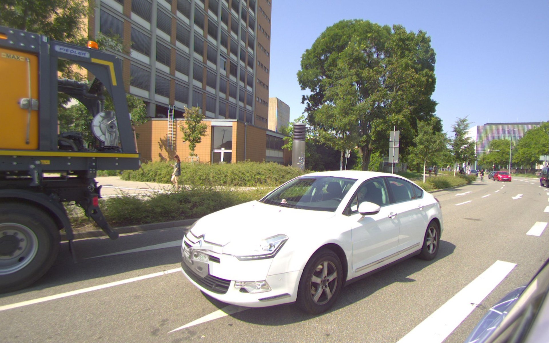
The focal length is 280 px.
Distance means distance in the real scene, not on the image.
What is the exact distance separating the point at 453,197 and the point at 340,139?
25.9 feet

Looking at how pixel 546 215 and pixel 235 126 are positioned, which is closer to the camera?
pixel 546 215

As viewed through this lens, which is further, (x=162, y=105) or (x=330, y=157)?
(x=330, y=157)

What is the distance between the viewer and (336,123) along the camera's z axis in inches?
506

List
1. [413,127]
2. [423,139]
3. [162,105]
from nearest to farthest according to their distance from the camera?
[423,139], [413,127], [162,105]

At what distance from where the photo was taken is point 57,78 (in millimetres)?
5041

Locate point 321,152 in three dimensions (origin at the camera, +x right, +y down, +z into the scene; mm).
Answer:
(8081, -2411, 45270)

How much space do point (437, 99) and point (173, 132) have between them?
92.2ft

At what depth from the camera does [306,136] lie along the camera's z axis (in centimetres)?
2416

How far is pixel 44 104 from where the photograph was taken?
5268 millimetres

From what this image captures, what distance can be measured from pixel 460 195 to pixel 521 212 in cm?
687

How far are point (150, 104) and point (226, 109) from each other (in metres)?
17.0

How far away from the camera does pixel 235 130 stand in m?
25.2

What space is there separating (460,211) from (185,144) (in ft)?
73.1

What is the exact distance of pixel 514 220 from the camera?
8.42 metres

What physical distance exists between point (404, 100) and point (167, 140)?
25830mm

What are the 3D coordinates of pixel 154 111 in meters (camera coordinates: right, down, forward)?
(-13.05, -6.11, 31.80)

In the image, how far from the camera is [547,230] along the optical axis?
704 cm

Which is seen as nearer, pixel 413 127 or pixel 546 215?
pixel 546 215

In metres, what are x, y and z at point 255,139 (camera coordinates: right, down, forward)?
(-1.58, -2.80, 28.49)

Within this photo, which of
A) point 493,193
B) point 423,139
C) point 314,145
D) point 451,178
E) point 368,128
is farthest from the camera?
point 314,145

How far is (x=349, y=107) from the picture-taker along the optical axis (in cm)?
1373

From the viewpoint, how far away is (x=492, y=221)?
8285mm
